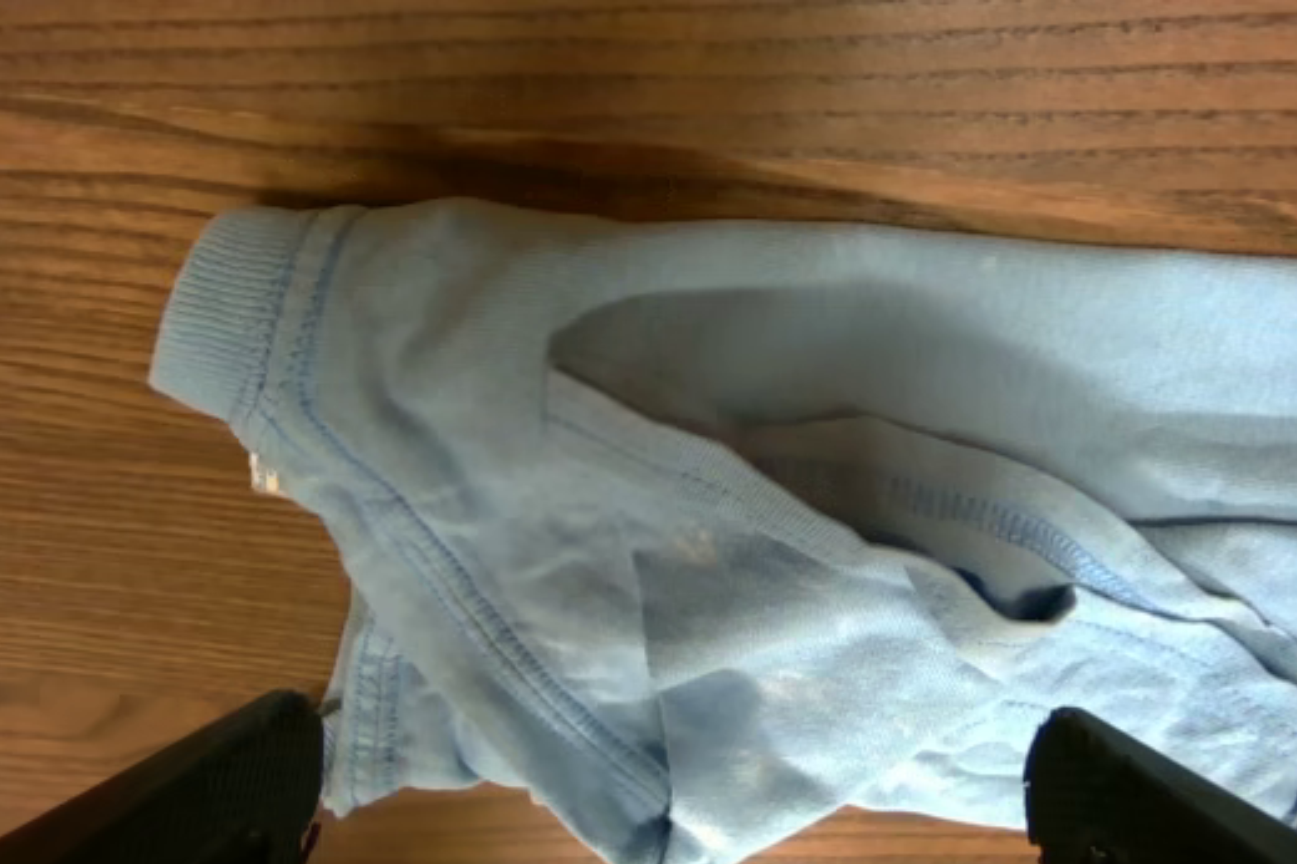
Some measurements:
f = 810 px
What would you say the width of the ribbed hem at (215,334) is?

2.1 cm or so.

